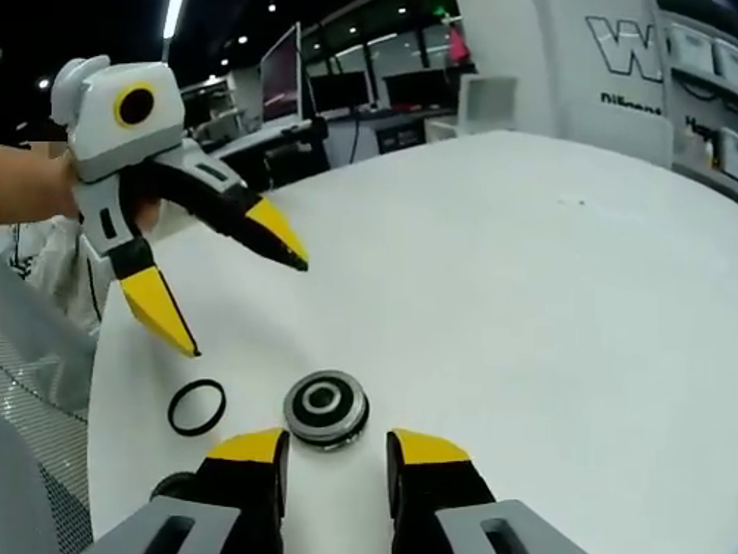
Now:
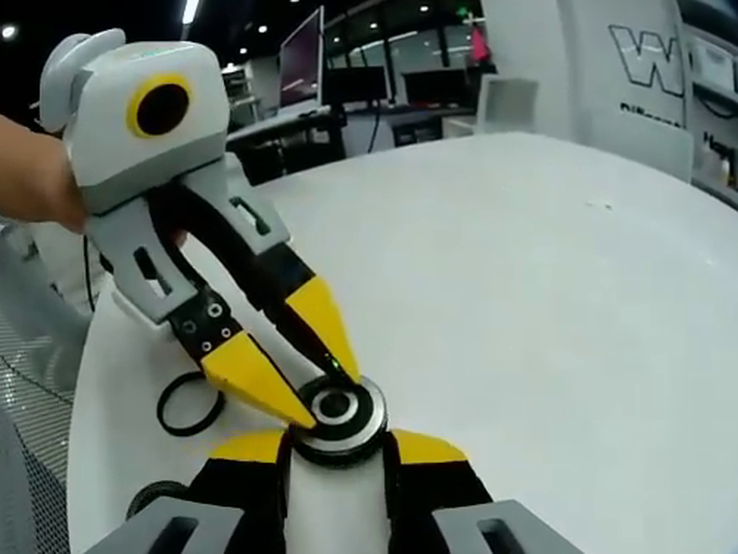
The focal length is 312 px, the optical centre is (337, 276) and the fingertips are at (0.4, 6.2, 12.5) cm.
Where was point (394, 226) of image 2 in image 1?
[377, 235]
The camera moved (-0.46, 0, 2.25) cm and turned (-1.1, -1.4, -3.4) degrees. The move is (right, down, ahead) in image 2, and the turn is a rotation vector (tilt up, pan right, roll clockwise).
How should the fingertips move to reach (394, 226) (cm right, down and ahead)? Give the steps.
Match in image 1: (377, 235)
Lens distortion: small
Corrected for the turn = (377, 235) rotated by (1.1, 1.4, 3.4) degrees = (387, 231)
Disparity in x = 387 - 394 = -7 px, too small to triangulate
Depth by eye ≈ 30.6 cm
Right of the camera = (x - centre x) * depth / focal length = (394 - 337) * 30.6 / 312 = 5.6 cm
Down from the camera = (y - centre y) * depth / focal length = (226 - 276) * 30.6 / 312 = -4.9 cm
Offset = (right, down, depth) - fingertips = (5.6, -4.9, 30.6) - (0.4, 6.2, 12.5) = (5.2, -11.1, 18.1) cm
Between the fingers? no
